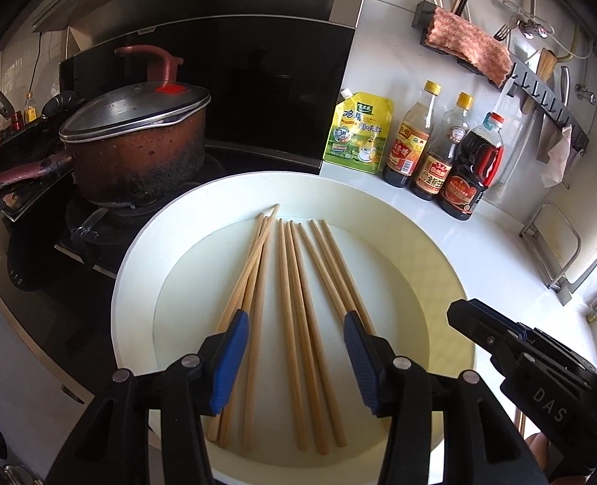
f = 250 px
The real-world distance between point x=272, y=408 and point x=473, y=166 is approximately 54.3 cm.
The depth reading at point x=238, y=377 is 15.5 cm.
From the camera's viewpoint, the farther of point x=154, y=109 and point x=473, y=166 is point x=473, y=166.
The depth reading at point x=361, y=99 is 44.7 cm.
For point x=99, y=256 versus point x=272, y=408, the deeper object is point x=99, y=256.
